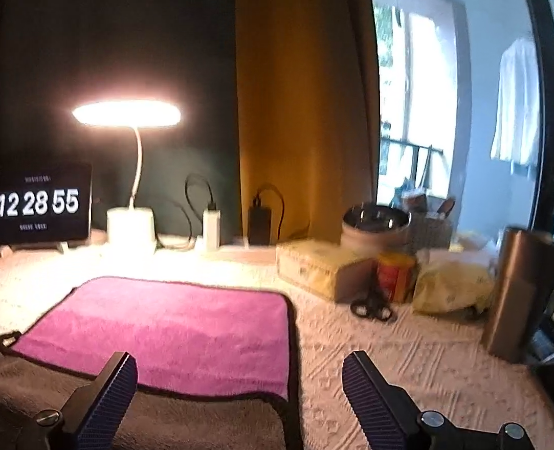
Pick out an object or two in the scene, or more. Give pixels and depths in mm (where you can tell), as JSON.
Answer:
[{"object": "red can", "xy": [394, 273], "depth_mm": 422}, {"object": "steel flask", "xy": [520, 291]}]

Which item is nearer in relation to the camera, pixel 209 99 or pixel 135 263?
pixel 135 263

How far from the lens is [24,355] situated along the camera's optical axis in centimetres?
20.9

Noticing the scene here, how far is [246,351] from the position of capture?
28.9 cm

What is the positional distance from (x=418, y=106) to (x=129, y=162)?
2.288m

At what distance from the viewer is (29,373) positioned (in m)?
0.188

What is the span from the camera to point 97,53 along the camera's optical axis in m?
0.510

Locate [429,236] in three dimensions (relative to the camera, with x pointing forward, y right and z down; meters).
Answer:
(0.521, 0.274, 0.013)

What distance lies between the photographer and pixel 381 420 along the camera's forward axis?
0.075 meters

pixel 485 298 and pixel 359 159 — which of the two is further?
pixel 359 159

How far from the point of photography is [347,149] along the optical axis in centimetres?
56.2

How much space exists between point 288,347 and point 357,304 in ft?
0.496

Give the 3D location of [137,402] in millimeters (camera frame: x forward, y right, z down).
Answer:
(192, -103, 132)

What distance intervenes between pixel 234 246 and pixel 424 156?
224.7 centimetres

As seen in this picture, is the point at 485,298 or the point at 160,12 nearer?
the point at 485,298

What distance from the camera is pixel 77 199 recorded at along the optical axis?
54.0 cm

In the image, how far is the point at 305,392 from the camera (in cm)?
24.4

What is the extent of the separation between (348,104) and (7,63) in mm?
763
